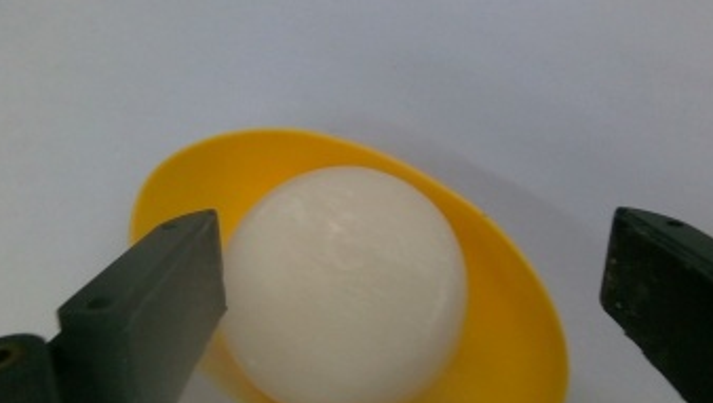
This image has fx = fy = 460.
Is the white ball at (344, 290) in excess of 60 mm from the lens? yes
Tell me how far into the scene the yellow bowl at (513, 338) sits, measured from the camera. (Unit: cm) approximately 11.9 cm
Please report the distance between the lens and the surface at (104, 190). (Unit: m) approximately 0.210 m
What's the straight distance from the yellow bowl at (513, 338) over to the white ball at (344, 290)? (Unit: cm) approximately 4.7 cm
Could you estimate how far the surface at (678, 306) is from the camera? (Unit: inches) approximately 2.9 in
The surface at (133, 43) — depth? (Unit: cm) approximately 24.2 cm
